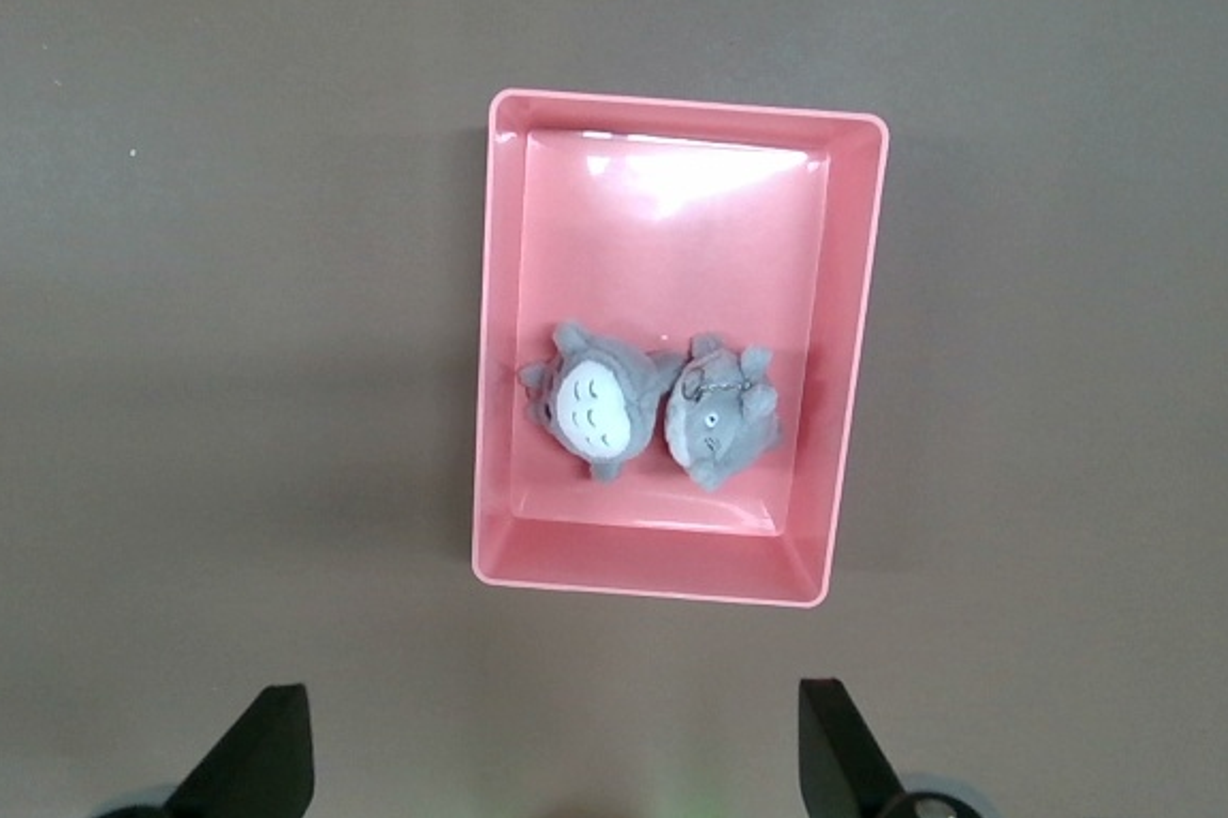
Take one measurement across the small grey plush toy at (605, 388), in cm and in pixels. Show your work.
Physical span ≈ 8.7 cm
Opposite edges: (559, 349), (653, 430)
Span in the image = √((653 - 559)² + (430 - 349)²) = 124 px
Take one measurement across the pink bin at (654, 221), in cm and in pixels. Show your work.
Physical span ≈ 32.5 cm
Opposite edges: (655, 594), (690, 104)
Span in the image = √((690 - 655)² + (594 - 104)²) = 491 px
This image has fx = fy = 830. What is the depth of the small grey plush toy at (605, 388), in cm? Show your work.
Depth = focal length · physical span / span in the image = 830 · 8.7 / 124 = 58.2 cm
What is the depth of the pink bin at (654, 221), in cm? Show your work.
Depth = focal length · physical span / span in the image = 830 · 32.5 / 491 = 54.9 cm
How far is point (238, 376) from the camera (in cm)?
63.8
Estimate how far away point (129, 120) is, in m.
0.597
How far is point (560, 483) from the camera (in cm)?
65.2
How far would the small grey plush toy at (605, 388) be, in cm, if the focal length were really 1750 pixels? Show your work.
Depth = focal length · physical span / span in the image = 1750 · 8.7 / 124 = 122.8 cm
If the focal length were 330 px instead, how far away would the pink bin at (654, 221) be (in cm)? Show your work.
Depth = focal length · physical span / span in the image = 330 · 32.5 / 491 = 21.8 cm
